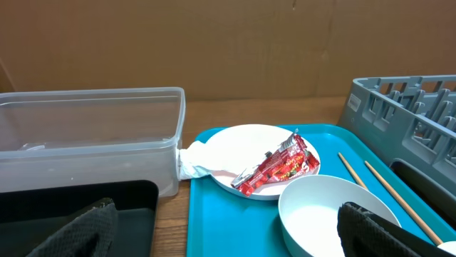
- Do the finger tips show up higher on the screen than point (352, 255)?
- Yes.
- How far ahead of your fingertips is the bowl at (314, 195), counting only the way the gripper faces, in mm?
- Approx. 152 millimeters.
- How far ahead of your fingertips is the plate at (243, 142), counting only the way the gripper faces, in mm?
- Approx. 303 millimeters.
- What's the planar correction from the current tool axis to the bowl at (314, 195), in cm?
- To center the bowl at (314, 195) on the tool axis, the gripper moves 10.6 centimeters to the right and 12.9 centimeters down.
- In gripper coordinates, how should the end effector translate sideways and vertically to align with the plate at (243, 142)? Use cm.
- It's 2.5 centimeters to the right and 13.8 centimeters down in the gripper's frame.
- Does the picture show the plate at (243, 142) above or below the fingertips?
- In the picture, the plate at (243, 142) is above the fingertips.
